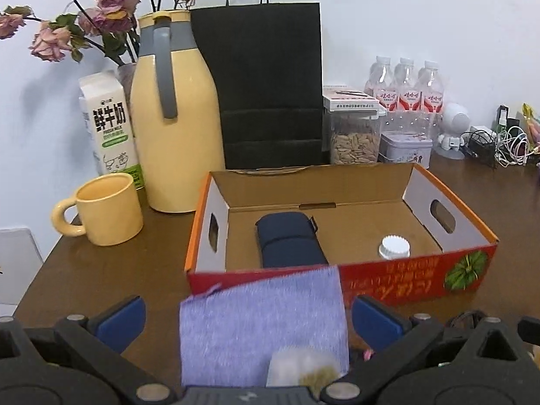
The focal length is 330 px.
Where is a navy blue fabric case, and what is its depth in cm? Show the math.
Position in the image: (288, 242)
Opposite edges: (258, 241), (316, 237)
Span in pixels = √((316 − 258)² + (241 − 237)²) = 58 px
Physical span ≈ 7.0 cm
Depth = focal length × physical span / span in pixels = 330 × 7.0 / 58 = 39.8 cm
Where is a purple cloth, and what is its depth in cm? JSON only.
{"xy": [233, 330], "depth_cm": 24.9}
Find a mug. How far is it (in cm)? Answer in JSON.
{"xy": [107, 203], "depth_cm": 41.2}
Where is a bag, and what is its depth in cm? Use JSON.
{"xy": [262, 51], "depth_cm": 52.4}
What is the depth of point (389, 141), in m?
0.60
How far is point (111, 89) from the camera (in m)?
0.50
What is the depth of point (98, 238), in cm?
43.6
